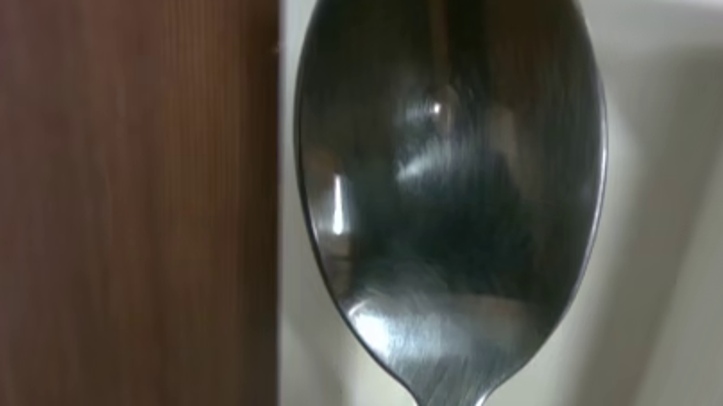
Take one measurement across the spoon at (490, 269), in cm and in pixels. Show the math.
True span ≈ 3.9 cm
Endpoints: (321, 269), (582, 269)
Span in pixels = 582 - 321 = 261 px
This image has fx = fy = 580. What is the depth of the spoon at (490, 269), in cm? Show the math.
Distance from the camera = focal length × true span / span in pixels = 580 × 3.9 / 261 = 8.7 cm
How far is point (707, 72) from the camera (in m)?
0.145
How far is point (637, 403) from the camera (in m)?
0.188
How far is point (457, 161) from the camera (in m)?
0.085
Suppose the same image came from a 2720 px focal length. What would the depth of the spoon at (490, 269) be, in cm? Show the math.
Distance from the camera = focal length × true span / span in pixels = 2720 × 3.9 / 261 = 40.6 cm
